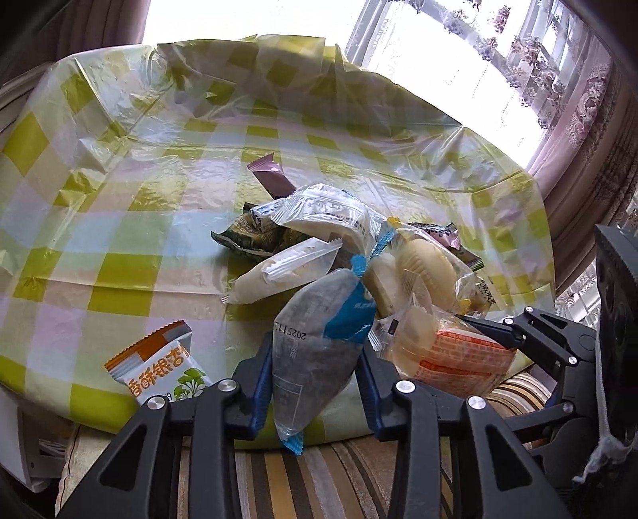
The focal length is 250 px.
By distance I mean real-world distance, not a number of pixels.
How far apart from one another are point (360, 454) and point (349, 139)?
0.539 metres

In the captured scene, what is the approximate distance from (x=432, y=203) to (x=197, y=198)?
36.7 centimetres

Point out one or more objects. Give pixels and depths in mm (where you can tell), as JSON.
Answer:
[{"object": "table", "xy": [120, 180], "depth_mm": 204}, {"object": "yellow cake packet", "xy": [427, 272], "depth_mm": 184}, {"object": "purple wrapper", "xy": [271, 178], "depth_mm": 213}, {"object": "blue band", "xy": [349, 317]}, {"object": "white packet", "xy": [327, 216], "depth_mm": 168}, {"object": "striped cushion", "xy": [279, 479], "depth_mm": 96}]

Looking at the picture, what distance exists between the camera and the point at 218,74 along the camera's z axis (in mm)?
349

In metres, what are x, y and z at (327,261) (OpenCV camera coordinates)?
(0.008, -0.009, 0.151)

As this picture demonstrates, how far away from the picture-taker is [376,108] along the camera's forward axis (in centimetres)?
48.1

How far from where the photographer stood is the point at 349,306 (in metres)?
0.095

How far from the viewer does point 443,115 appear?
50.5 centimetres

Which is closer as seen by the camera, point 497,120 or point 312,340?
point 312,340

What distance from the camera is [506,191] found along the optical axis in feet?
1.275

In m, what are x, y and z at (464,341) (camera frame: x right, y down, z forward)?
(0.090, 0.039, 0.125)

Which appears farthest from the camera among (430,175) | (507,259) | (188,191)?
(430,175)

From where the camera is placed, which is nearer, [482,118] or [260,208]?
[260,208]

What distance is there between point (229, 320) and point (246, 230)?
6.9 cm

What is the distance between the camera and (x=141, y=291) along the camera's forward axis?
0.484 feet

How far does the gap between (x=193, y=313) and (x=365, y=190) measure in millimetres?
275

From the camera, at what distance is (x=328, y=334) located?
9.4 centimetres

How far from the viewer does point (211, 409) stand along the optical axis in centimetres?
6.5
